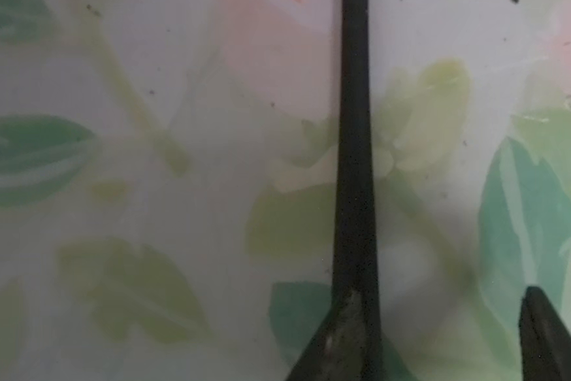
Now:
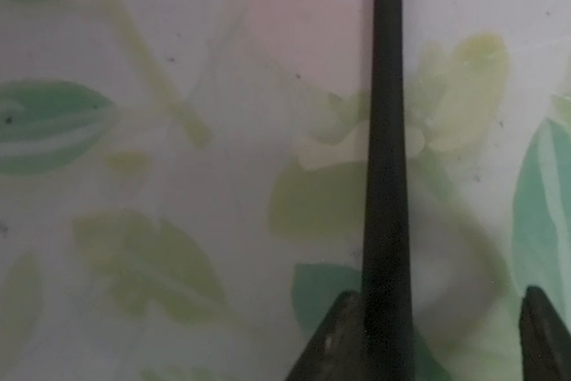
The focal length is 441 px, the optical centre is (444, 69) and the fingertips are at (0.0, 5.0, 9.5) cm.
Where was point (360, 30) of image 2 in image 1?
[330, 59]
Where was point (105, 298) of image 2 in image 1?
[89, 322]
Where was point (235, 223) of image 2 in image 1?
[214, 246]
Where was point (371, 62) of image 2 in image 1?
[340, 89]
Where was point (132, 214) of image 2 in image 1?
[115, 241]
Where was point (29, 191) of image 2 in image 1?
[14, 221]
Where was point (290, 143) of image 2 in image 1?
[265, 167]
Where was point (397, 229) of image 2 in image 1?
[367, 246]
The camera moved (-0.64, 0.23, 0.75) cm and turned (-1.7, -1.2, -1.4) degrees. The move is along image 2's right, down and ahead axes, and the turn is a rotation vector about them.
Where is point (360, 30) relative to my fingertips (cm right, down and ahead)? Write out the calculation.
In image 1: (330, 59)
Lens distortion: small
Without the rotation = (330, 59) rotated by (1.7, 1.2, 1.4) degrees = (340, 43)
Disparity in x = 340 − 360 = -20 px
Pixels from centre = 340 − 444 = -104 px
Depth = (focal length × move right − pixels from centre × move ahead) / disparity = (441 × (-0.64) − (-104) × 0.75) / (-20) = (-282.24 − (-78)) / (-20) = -204.24 / (-20) = 10.2 cm
Right of the camera = (x − centre x) × depth / focal length = (360 − 444) × 10.2 / 441 = -1.9 cm
Down from the camera = (y − centre y) × depth / focal length = (30 − 69) × 10.2 / 441 = -0.9 cm
From the fingertips = (right, down, depth) − fingertips = (-1.9, -0.9, 10.2) − (0.0, 5.0, 9.5) = (-1.9, -5.9, 0.7) cm
Between the fingers? no
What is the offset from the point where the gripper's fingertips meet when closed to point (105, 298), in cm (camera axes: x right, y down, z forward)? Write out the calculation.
In image 1: (89, 322)
Lens distortion: small
Without the rotation = (89, 322) rotated by (1.7, 1.2, 1.4) degrees = (104, 293)
Disparity in y = 293 − 298 = -5 px, too small to triangulate
Depth ≈ 10.1 cm
Right of the camera ≈ -7.8 cm
Down from the camera ≈ 4.9 cm
From the fingertips = (right, down, depth) − fingertips = (-7.8, 4.9, 10.1) − (0.0, 5.0, 9.5) = (-7.8, -0.1, 0.6) cm
Between the fingers? no
